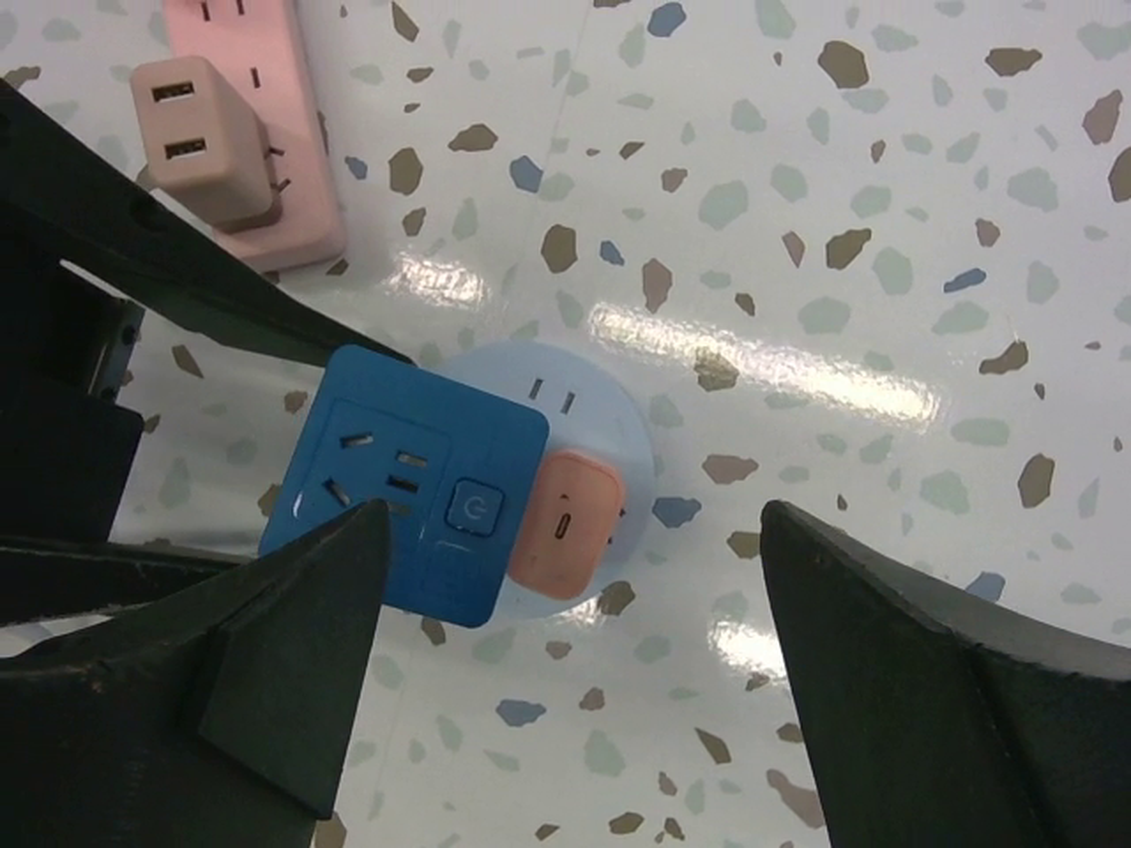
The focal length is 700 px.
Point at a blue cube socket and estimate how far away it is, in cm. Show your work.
Position in the image: (398, 433)
Opposite edges: (297, 447), (518, 527)
Span in pixels = sqrt((518 - 297)**2 + (527 - 447)**2) = 235 px
True span ~ 5.8 cm
Depth = focal length * true span / span in pixels = 700 * 5.8 / 235 = 17.3 cm
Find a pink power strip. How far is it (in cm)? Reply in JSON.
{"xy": [250, 36], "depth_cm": 25.5}
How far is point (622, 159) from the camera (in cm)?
27.3
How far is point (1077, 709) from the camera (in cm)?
5.5
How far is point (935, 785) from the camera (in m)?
0.08
